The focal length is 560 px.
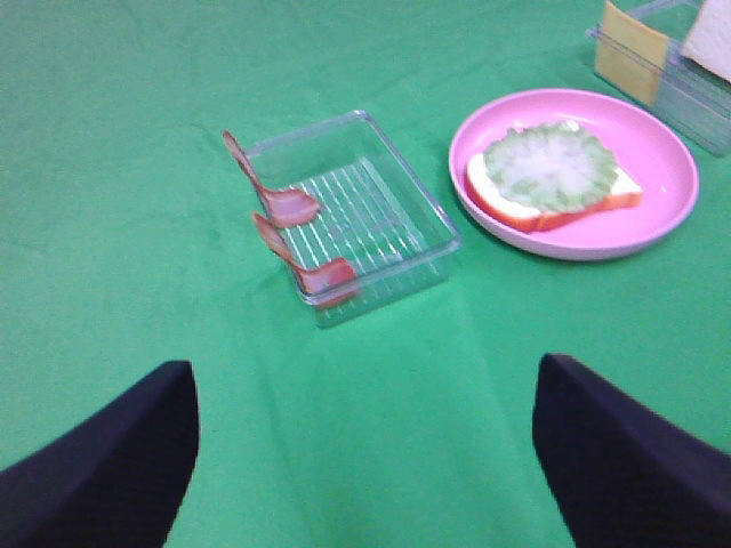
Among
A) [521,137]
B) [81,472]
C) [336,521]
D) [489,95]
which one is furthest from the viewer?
[489,95]

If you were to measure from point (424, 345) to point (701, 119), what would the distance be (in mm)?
350

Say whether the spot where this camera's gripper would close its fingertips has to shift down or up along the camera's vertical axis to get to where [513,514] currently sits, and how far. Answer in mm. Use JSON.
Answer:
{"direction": "down", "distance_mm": 132}

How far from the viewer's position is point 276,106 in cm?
64.6

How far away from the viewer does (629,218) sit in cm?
49.4

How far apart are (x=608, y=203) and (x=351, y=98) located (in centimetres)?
30.3

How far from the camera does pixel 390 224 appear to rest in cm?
51.4

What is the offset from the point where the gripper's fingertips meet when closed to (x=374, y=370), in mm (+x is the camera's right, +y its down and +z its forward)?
(8, 59, 299)

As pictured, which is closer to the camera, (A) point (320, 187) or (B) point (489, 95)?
(A) point (320, 187)

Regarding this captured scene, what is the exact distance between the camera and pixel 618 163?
0.527 metres

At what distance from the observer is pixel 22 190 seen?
58.4 centimetres

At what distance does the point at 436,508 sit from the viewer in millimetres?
355

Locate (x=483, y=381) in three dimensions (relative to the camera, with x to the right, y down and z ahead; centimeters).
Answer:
(8.7, 9.6, 40.8)

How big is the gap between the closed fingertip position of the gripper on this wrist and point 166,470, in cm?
4.1

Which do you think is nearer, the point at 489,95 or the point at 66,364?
the point at 66,364

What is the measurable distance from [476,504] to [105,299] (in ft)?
1.108

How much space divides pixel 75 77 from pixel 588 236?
0.638 m

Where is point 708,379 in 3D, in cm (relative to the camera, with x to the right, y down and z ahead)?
(24.1, 9.1, 39.7)

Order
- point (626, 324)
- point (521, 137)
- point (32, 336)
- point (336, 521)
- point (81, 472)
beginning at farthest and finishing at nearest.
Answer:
1. point (521, 137)
2. point (32, 336)
3. point (626, 324)
4. point (336, 521)
5. point (81, 472)

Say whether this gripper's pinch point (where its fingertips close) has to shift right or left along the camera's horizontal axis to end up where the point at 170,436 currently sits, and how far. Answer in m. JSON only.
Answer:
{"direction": "left", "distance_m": 0.035}

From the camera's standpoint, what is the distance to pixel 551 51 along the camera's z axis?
0.676 metres

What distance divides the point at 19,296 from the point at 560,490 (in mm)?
509

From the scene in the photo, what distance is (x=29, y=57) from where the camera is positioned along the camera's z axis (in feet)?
2.498

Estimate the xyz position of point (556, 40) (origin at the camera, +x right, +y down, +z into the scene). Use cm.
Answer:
(23.5, -25.4, 69.0)

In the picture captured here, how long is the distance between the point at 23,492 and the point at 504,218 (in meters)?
0.450

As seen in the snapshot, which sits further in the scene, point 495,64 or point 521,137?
point 495,64

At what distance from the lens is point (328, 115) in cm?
62.7
